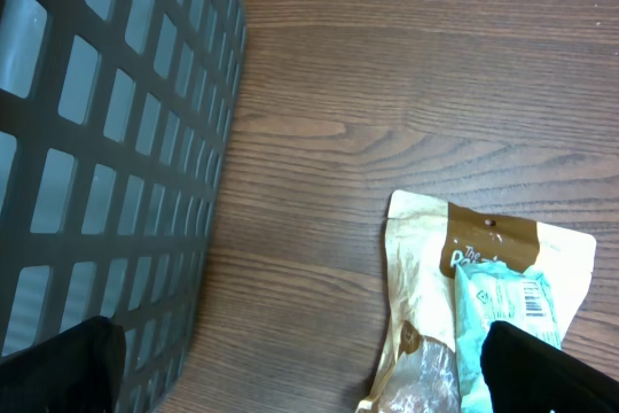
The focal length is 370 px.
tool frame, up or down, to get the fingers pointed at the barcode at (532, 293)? down
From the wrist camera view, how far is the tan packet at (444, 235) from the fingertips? 21.0cm
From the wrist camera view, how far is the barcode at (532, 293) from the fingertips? 22.9cm
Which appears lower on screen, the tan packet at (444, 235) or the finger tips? the finger tips
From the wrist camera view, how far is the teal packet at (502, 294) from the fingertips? 20.6cm
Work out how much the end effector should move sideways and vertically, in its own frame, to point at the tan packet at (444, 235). right: 10.9cm, down: 6.7cm
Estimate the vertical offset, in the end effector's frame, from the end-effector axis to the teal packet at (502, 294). down: 8.8cm
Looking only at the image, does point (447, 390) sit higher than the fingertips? no
